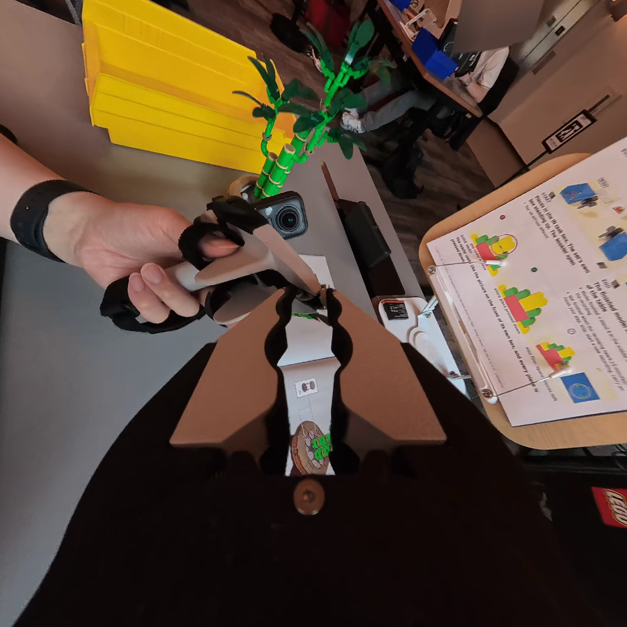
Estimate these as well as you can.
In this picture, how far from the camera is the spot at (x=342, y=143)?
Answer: 29.8 cm
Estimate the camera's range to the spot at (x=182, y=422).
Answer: 6.8 cm
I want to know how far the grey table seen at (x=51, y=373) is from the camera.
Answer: 25.4 cm
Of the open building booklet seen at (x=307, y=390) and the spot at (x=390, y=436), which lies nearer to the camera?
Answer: the spot at (x=390, y=436)
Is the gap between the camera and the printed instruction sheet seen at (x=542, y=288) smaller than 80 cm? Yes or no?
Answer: yes
